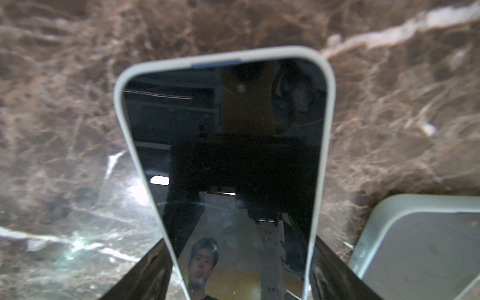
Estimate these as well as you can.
If you convert top-origin pixel y to y-up coordinates using y' = height - y, which has the smaller y', the pale glare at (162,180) or the phone? -> the pale glare
If this photo were flipped left to right, which half would the pale glare appear in, left or right? -> right
Suppose the lens faces north horizontally: is the pale glare more to the west or east of the image centre? -> west
Sorting by position in the frame with the lowest in the image listed first, which of the pale glare or the phone comes first? -> the pale glare
